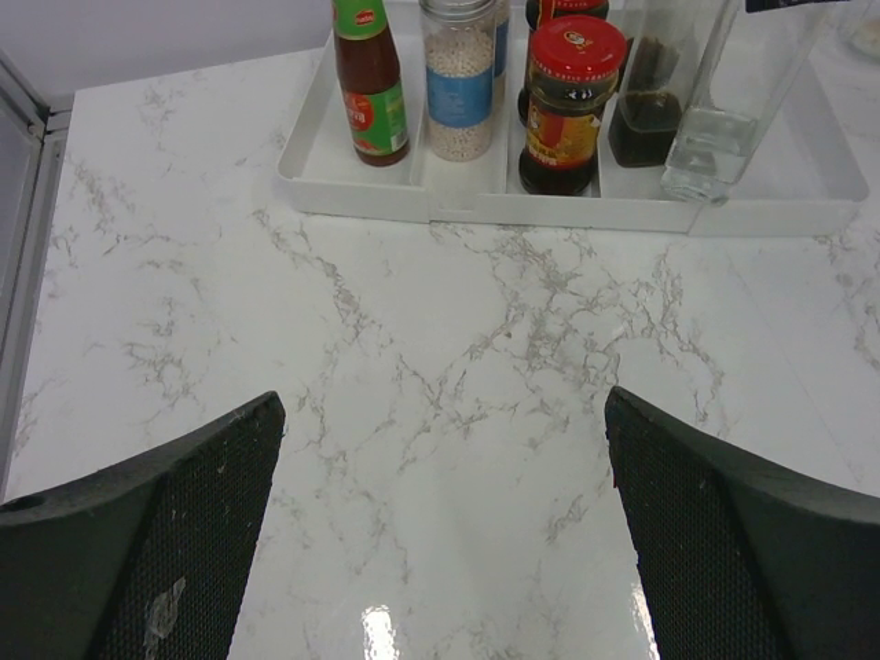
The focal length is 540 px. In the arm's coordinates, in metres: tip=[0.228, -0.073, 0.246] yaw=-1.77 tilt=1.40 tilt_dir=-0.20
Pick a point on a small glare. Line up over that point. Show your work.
Small glare: at (380, 633)
Spot straight below the gripper: (461, 537)
Error right in the picture ≈ -0.052 m
Error up in the picture ≈ -0.056 m
Picture right, in the arm's axes = (cos(yaw), sin(yaw)) = (cos(-1.77), sin(-1.77)) = (-0.198, -0.980)
Picture up, in the arm's axes = (-sin(yaw), cos(yaw)) = (0.980, -0.198)
Move = error right × picture right + error up × picture up = -0.052 × (-0.198, -0.980) + (-0.056) × (0.980, -0.198) = (-0.045, 0.062) m
New position = tip + move = (0.228, -0.073) + (-0.045, 0.062) = (0.183, -0.011) m
Distance to move = √((-0.045)² + 0.062²) = 0.077 m
Lined up before moving (within 0.02 m)? 0.077 ≥ 0.02, so no
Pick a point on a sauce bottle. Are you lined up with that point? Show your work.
Sauce bottle: at (367, 65)
Spot straight below the gripper: (461, 537)
Error right in the picture ≈ -0.064 m
Error up in the picture ≈ 0.333 m
Picture right, in the arm's axes = (cos(yaw), sin(yaw)) = (cos(-1.77), sin(-1.77)) = (-0.198, -0.980)
Picture up, in the arm's axes = (-sin(yaw), cos(yaw)) = (0.980, -0.198)
Move = error right × picture right + error up × picture up = -0.064 × (-0.198, -0.980) + 0.333 × (0.980, -0.198) = (0.339, -0.003) m
New position = tip + move = (0.228, -0.073) + (0.339, -0.003) = (0.567, -0.076) m
Distance to move = √(0.339² + (-0.003)²) = 0.339 m
Lined up (within 0.02 m)? 0.339 ≥ 0.02, so no
